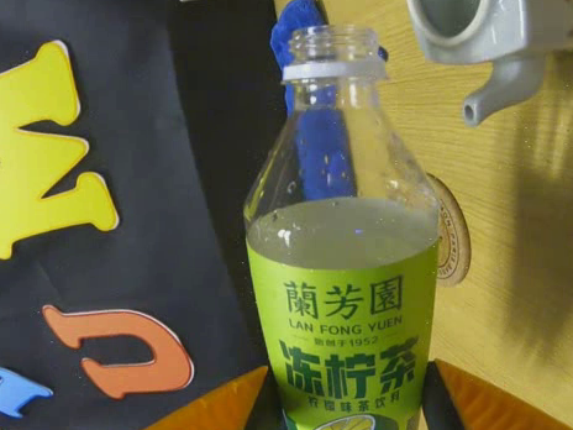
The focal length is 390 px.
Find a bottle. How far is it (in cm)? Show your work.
Position in the image: (342, 203)
Edges: (248, 257), (435, 257)
Apparent size = 435 - 248 = 187 px
True size ~ 4.8 cm
Depth = focal length * true size / apparent size = 390 * 4.8 / 187 = 10.0 cm
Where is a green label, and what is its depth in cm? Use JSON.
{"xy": [348, 318], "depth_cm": 9.4}
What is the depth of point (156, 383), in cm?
69.3
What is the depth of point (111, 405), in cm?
67.7
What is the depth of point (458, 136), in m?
0.24
